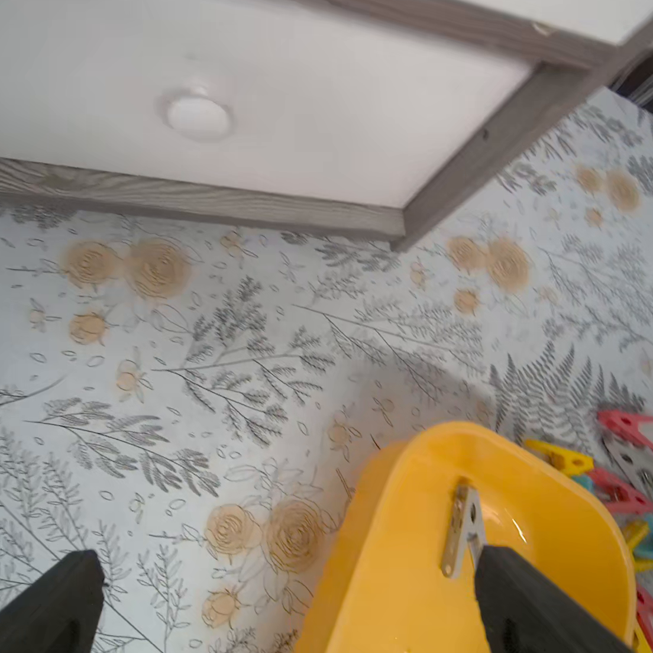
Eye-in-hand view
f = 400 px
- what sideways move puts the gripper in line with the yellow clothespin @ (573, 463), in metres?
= 0.217 right
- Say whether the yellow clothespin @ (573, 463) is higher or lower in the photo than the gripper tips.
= higher
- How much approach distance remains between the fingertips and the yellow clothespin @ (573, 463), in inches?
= 6.5
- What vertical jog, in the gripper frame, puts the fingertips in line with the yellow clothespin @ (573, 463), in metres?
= 0.125 down
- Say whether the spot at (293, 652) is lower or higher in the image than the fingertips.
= lower
